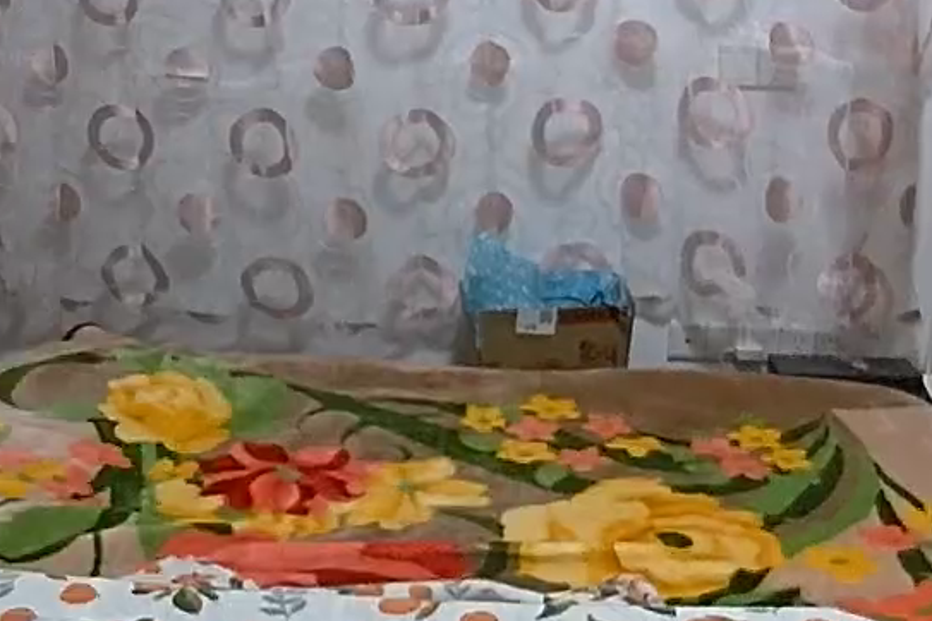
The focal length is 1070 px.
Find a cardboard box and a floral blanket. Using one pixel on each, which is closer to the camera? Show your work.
Cardboard box: pixel (562, 331), depth ≈ 194.8 cm
Floral blanket: pixel (103, 455), depth ≈ 132.4 cm
Comparison: 132.4 < 194.8
Closer to the camera: floral blanket
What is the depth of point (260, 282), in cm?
230.3
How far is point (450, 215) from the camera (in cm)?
216.6
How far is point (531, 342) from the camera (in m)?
1.954
